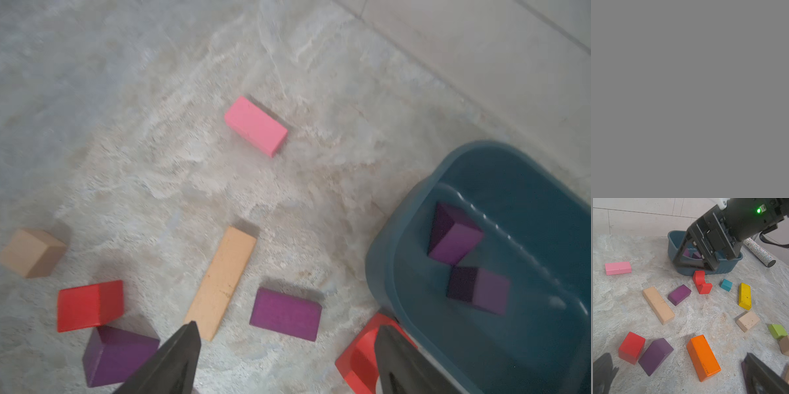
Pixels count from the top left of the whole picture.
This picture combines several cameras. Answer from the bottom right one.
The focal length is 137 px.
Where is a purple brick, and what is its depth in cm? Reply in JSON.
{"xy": [655, 355], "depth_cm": 21.2}
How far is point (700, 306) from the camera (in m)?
0.334
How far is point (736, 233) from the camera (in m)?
0.201
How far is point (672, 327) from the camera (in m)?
0.275
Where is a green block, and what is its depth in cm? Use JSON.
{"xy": [777, 331], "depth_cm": 31.6}
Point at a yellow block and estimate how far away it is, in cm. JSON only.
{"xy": [745, 296], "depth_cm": 37.9}
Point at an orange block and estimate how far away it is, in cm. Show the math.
Position in the image: (702, 357)
Endpoints: (692, 362), (713, 352)
Span in pixels = √((713 - 692)² + (362 - 352)²) = 23 px
True span ≈ 3.8 cm
Distance = focal length · true span / span in pixels = 137 · 3.8 / 23 = 22.6 cm
